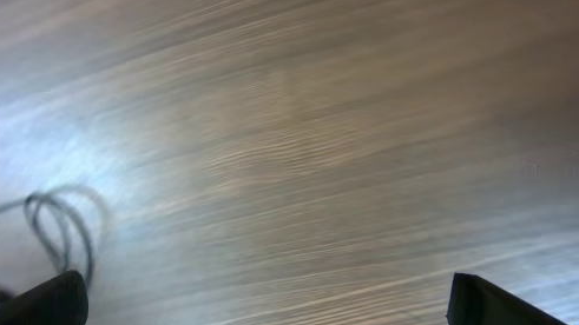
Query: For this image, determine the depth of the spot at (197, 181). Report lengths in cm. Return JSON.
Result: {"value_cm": 36.3}
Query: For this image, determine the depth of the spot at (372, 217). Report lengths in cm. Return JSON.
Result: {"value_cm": 35.5}
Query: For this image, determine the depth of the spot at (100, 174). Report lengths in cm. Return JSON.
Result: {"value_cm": 36.9}
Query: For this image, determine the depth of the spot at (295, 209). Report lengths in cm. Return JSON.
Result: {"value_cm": 35.9}
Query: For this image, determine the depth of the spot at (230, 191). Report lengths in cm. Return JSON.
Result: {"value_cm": 36.2}
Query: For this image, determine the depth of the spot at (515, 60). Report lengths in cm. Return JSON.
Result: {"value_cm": 33.3}
